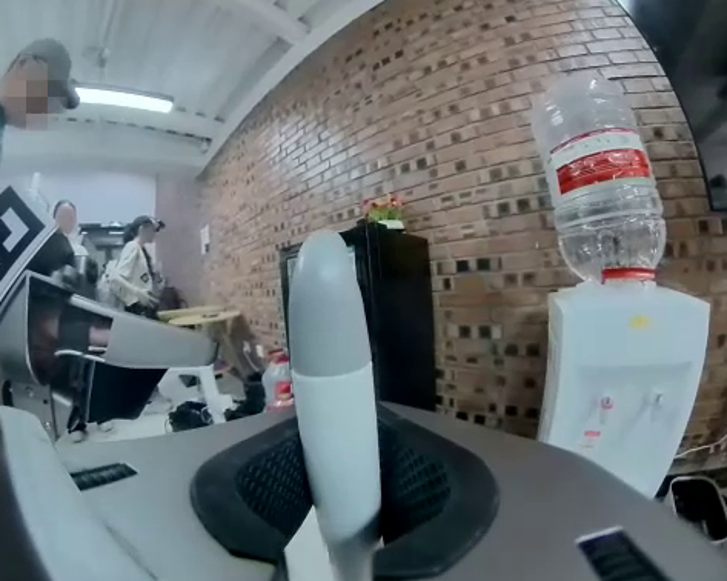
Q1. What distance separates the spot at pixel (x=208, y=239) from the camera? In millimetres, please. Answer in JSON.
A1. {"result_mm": 2477}

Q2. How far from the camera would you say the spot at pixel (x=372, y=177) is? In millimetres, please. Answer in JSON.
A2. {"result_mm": 1050}

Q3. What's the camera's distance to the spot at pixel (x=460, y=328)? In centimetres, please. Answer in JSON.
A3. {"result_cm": 90.0}

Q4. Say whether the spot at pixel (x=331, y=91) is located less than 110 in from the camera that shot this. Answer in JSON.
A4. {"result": true}

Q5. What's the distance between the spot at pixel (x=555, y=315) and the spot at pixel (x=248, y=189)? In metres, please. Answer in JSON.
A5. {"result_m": 2.162}

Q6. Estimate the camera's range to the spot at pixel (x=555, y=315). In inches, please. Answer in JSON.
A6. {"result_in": 18.6}

